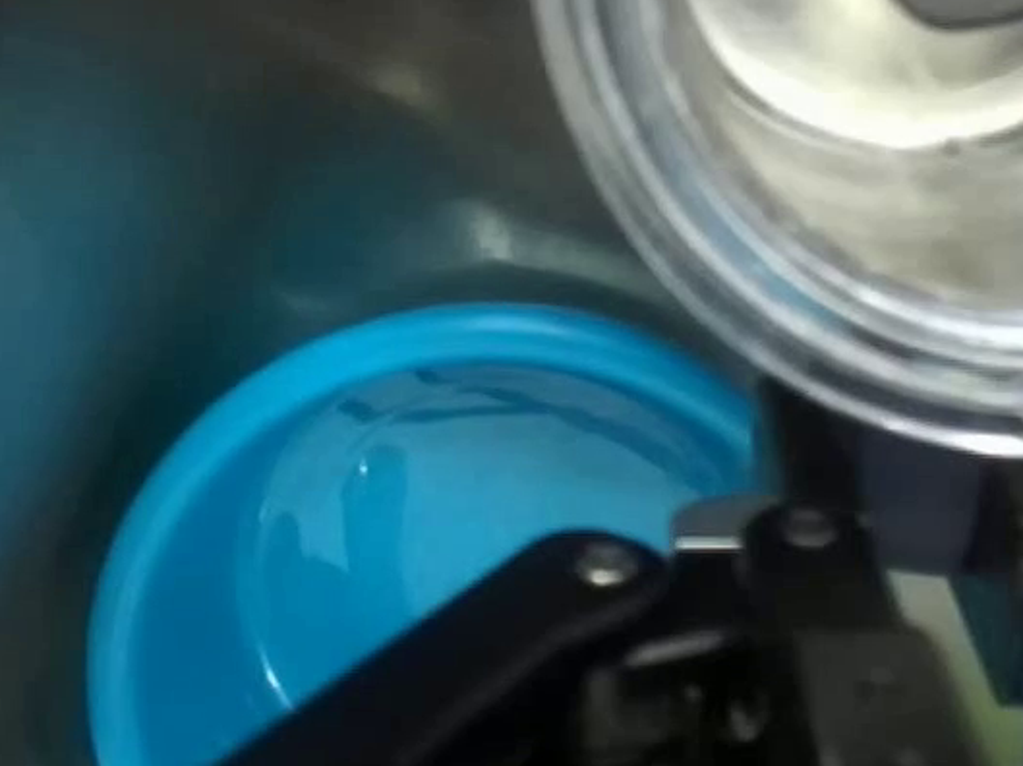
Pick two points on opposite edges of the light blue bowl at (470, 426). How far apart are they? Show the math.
True span ~ 10.3 cm
Edge pixels: (88, 648), (675, 351)
Span in the image = sqrt((675 - 88)**2 + (648 - 351)**2) = 658 px
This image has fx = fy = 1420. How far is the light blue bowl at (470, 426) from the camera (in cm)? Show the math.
Distance from the camera = focal length * true span / span in the image = 1420 * 10.3 / 658 = 22.2 cm
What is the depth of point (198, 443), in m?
0.217
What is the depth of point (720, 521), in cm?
13.6
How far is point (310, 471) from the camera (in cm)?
24.4
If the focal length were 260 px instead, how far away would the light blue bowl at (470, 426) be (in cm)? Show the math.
Distance from the camera = focal length * true span / span in the image = 260 * 10.3 / 658 = 4.1 cm
